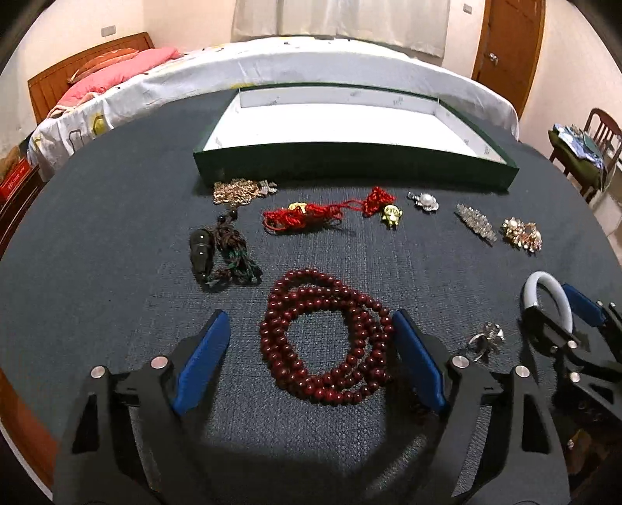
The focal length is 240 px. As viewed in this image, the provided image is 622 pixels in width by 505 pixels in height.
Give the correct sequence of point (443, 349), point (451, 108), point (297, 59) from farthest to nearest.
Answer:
point (297, 59) > point (451, 108) > point (443, 349)

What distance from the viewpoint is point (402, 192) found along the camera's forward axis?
0.619 feet

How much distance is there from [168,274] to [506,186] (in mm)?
339

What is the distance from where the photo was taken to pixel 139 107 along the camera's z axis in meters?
0.48

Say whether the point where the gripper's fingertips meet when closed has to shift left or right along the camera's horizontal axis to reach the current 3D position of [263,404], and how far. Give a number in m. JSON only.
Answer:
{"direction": "left", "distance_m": 0.022}

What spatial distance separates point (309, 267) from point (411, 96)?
0.36m

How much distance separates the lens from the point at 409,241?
15.6cm

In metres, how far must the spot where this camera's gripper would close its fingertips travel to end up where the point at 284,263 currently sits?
0.03

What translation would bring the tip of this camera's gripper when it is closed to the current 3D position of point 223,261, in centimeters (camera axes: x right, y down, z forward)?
(-5.5, -2.9, 1.3)

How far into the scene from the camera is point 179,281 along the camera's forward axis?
0.13 m

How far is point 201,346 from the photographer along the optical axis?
80 mm

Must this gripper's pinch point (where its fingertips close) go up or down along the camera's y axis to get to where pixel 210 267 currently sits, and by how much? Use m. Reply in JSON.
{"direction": "up", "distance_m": 0.025}

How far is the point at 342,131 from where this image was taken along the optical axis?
253mm

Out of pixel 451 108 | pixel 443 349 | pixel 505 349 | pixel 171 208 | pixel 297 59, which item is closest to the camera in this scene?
pixel 443 349

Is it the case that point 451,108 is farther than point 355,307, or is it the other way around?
point 451,108

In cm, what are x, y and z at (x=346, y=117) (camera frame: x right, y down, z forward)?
(4.7, -17.9, 28.3)

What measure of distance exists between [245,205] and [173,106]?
47.9 centimetres

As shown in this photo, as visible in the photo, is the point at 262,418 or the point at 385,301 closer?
the point at 262,418

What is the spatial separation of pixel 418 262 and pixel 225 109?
10.42 inches

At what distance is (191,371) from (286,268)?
0.08 meters

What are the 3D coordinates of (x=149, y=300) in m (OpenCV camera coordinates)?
(-0.101, 0.031, 0.123)

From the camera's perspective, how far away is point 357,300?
12.3 centimetres

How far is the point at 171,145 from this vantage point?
0.24m

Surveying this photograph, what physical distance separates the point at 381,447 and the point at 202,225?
0.577 ft

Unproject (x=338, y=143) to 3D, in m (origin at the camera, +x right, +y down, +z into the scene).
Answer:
(0.020, -0.082, 0.169)

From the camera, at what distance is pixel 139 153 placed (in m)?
0.24
